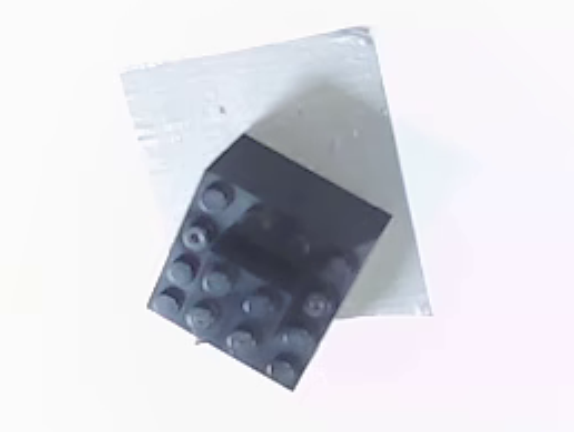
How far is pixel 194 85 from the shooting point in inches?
9.09

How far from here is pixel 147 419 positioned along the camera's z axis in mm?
265

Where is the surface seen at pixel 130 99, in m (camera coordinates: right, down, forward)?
(-0.031, -0.023, 0.237)

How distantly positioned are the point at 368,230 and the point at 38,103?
0.074m

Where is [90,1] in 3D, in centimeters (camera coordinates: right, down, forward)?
(-3.9, -4.2, 23.1)

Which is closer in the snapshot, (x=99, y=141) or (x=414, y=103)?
(x=414, y=103)

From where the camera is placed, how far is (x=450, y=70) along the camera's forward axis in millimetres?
214

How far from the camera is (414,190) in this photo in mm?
225

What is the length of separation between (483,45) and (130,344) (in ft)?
0.331

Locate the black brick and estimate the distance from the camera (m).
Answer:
(268, 261), 0.216 m

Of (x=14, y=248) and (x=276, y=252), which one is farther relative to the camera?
(x=14, y=248)

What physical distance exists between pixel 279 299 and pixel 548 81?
0.198 ft

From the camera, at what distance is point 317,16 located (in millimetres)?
218

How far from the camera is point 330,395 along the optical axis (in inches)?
9.73

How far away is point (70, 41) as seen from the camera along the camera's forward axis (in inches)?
9.29

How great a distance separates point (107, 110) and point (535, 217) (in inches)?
3.37

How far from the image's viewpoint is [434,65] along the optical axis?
21.4 centimetres
